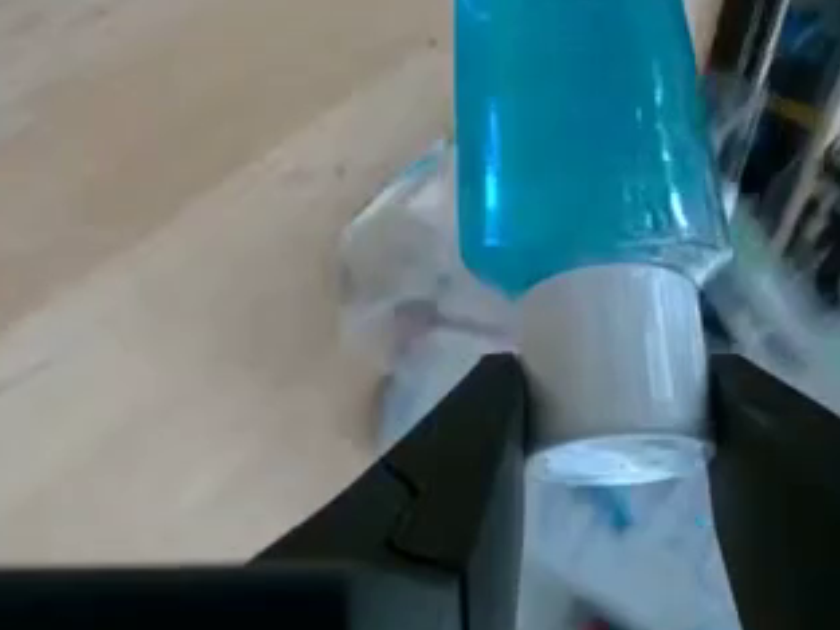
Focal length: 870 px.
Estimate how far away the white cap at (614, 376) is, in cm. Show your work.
Physical span: about 2.6 cm
Endpoints: (605, 265), (624, 484)
Apparent span = sqrt((624 - 605)^2 + (484 - 265)^2) = 220 px
Distance from the camera = focal length * physical span / apparent span = 870 * 2.6 / 220 = 10.3 cm
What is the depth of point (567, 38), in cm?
11.8
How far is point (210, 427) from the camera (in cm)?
25.9
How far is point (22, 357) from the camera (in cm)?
18.7
